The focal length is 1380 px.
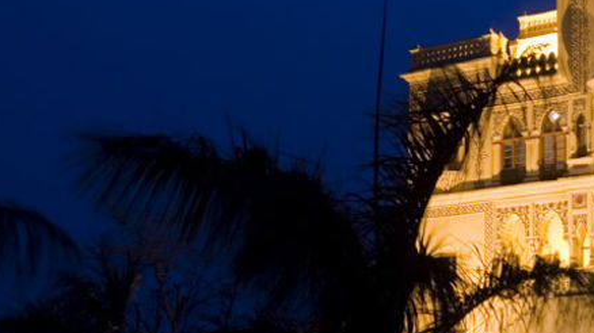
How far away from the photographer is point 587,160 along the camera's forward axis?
96.2 feet

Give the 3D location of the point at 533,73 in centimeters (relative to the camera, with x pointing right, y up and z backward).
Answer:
(535, 210, -3091)

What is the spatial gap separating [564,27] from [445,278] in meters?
19.2

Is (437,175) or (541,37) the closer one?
(437,175)

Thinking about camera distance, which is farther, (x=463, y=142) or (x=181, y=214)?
(x=463, y=142)

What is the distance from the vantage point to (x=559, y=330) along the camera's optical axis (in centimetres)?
2543

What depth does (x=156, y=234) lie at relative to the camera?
26137mm

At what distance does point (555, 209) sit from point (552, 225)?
2.34 ft

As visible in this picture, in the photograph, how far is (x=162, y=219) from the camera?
36.8 feet

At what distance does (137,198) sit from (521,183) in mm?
20624

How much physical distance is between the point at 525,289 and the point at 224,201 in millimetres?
3686

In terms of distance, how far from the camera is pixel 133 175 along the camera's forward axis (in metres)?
10.9

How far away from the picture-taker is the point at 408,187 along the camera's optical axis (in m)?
12.3

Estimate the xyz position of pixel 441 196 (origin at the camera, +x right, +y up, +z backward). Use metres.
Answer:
(3.35, -0.71, -31.80)

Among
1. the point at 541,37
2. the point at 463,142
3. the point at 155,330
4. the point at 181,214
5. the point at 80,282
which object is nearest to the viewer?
the point at 181,214

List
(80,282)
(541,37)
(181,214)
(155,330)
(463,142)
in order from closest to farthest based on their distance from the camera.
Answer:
(181,214) → (463,142) → (80,282) → (155,330) → (541,37)

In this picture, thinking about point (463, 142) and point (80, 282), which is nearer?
point (463, 142)

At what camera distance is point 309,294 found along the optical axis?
11.9m

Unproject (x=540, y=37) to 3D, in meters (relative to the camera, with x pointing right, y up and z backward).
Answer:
(5.83, 3.11, -32.79)

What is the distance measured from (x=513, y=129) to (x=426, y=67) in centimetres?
288

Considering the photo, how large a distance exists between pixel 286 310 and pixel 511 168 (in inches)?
769

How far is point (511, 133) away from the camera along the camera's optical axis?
31225mm

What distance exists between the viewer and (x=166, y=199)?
11.1 metres
